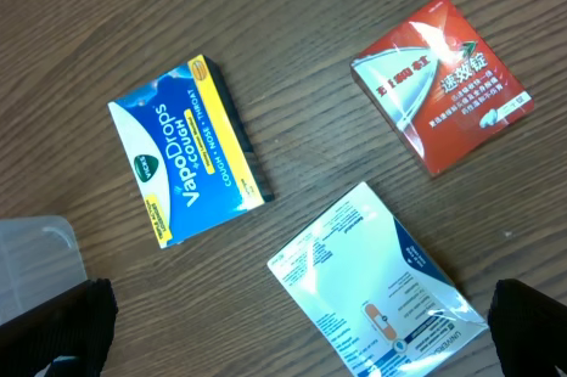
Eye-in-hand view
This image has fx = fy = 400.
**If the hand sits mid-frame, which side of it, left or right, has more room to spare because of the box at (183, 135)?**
right

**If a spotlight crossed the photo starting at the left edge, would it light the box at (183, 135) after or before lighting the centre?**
before

